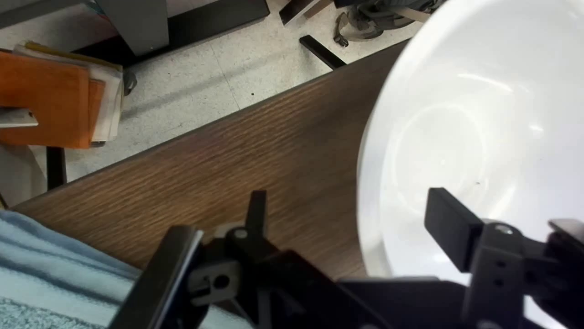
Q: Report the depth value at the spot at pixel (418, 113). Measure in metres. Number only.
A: 0.218
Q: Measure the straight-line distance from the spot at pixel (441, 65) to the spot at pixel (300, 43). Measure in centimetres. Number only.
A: 75.0
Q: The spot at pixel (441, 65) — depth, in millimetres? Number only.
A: 193
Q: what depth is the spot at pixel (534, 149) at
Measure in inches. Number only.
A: 9.1
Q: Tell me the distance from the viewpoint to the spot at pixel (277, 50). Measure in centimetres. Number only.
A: 88.0
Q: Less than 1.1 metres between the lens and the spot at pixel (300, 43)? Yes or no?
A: Yes
